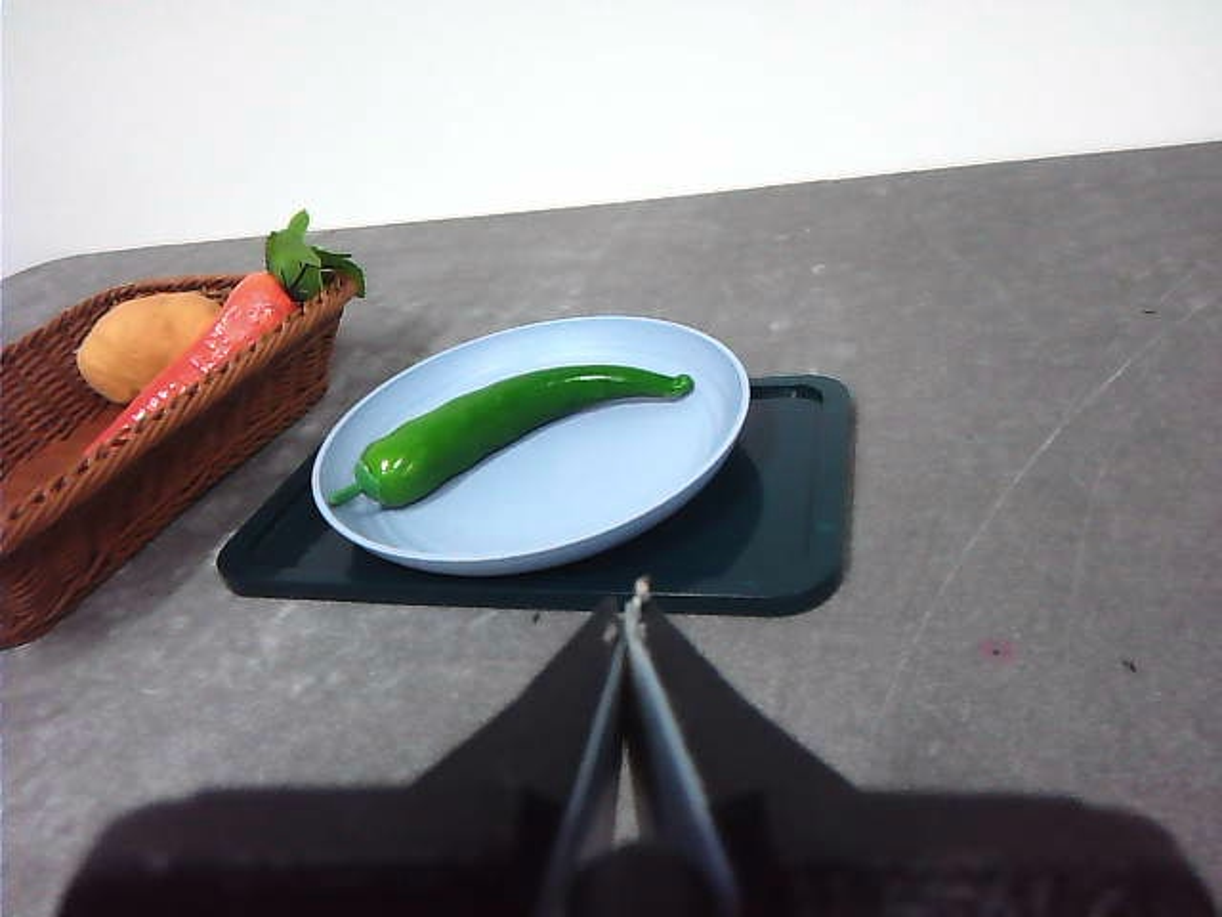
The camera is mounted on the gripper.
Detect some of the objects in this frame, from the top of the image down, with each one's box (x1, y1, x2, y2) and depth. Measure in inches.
1. orange carrot: [86, 271, 298, 455], 18.6 in
2. brown wicker basket: [0, 275, 355, 648], 14.0 in
3. brown potato: [76, 292, 220, 403], 18.9 in
4. light blue plate: [311, 315, 750, 575], 15.0 in
5. green chili pepper: [327, 365, 693, 508], 14.9 in
6. dark green tray: [218, 376, 852, 615], 13.1 in

